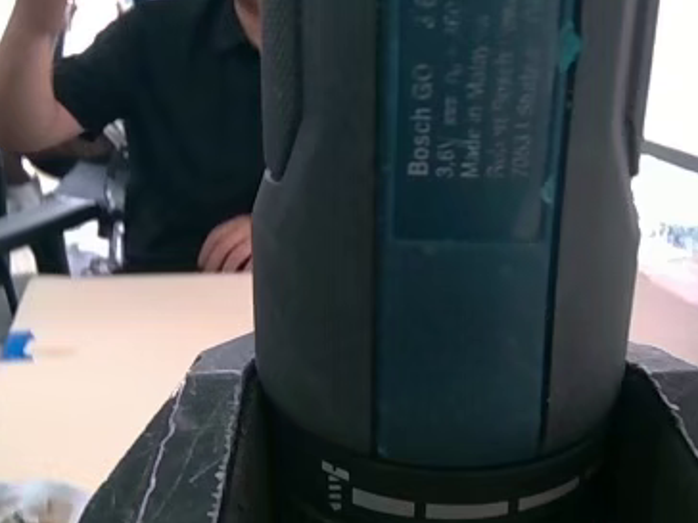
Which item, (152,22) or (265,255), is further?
(152,22)

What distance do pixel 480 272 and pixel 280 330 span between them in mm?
20

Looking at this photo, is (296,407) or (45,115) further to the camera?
(45,115)

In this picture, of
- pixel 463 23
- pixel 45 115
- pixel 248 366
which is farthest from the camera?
pixel 45 115

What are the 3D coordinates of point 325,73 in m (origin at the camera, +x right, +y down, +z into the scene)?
(-0.002, -0.015, 0.062)

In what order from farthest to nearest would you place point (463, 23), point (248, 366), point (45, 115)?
point (45, 115) > point (248, 366) > point (463, 23)

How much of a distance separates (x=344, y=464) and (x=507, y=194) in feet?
0.096

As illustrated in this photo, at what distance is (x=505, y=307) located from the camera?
63 millimetres

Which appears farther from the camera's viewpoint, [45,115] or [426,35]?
[45,115]

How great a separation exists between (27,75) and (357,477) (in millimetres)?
910

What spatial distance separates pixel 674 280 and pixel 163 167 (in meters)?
0.603

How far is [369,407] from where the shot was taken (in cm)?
6.7

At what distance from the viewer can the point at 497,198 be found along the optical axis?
6.1 cm

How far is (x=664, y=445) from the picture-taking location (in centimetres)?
6.8

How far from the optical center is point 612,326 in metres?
0.069

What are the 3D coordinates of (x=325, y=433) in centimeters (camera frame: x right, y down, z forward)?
(-0.2, 1.6, 7.1)

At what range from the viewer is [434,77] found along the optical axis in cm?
5.9

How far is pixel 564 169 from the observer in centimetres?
6.1

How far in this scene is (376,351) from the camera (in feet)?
0.215

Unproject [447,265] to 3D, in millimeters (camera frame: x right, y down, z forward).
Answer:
(8, 0, 62)

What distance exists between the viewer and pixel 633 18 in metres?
0.060

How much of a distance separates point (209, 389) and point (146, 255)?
36.64 inches
